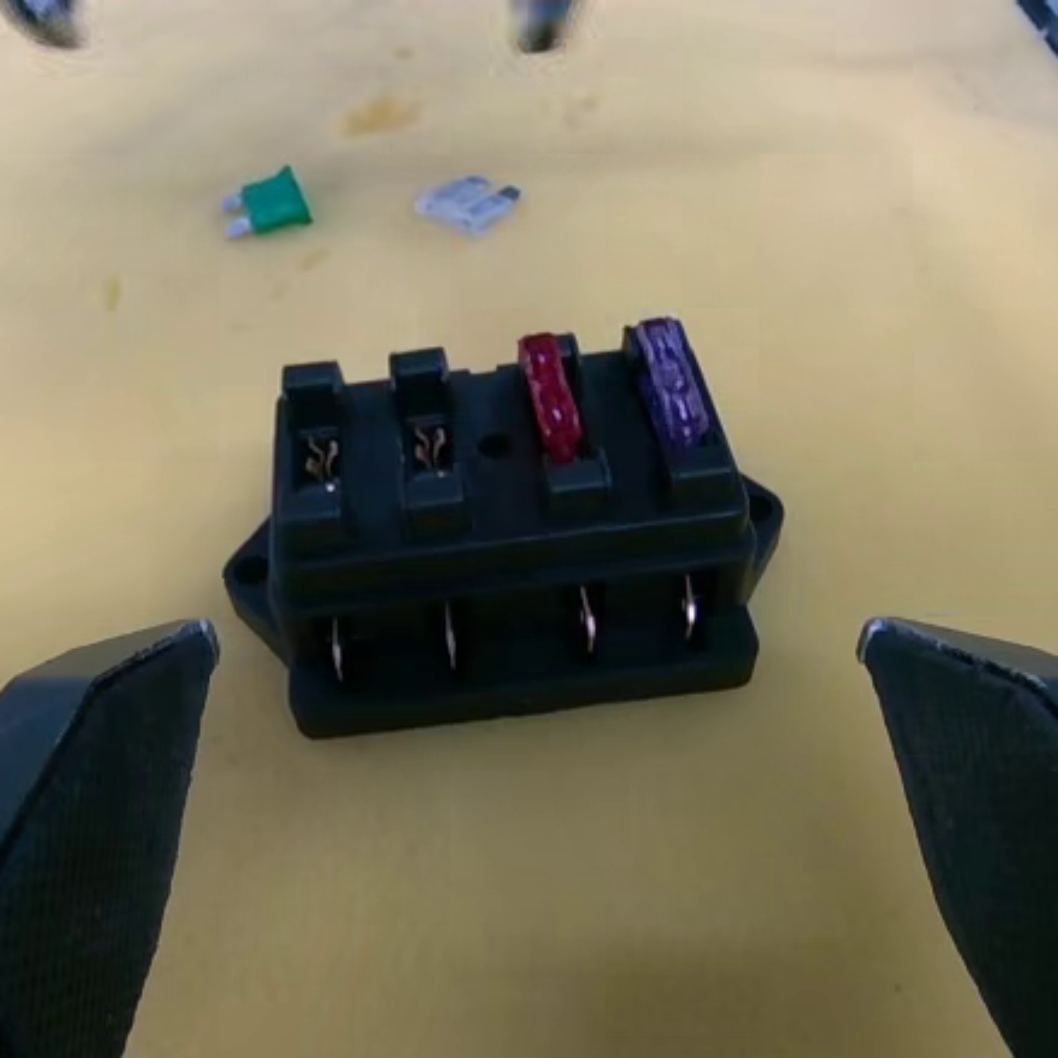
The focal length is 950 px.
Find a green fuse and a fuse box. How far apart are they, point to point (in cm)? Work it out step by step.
Green fuse: pixel (271, 203), depth ≈ 20.1 cm
Fuse box: pixel (512, 541), depth ≈ 11.7 cm
Difference in the image plane ≈ 8.7 cm
Depth difference = 20.1 - 11.7 = 8.4 cm
Total distance = √(difference in the image plane² + depth difference²) = √(8.7² + 8.4²) = 12.1 cm
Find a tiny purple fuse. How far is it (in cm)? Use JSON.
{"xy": [668, 384], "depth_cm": 12.0}
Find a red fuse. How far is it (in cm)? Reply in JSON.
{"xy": [555, 403], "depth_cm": 12.4}
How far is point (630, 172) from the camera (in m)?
0.21
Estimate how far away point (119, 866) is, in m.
0.07
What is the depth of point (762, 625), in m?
0.14
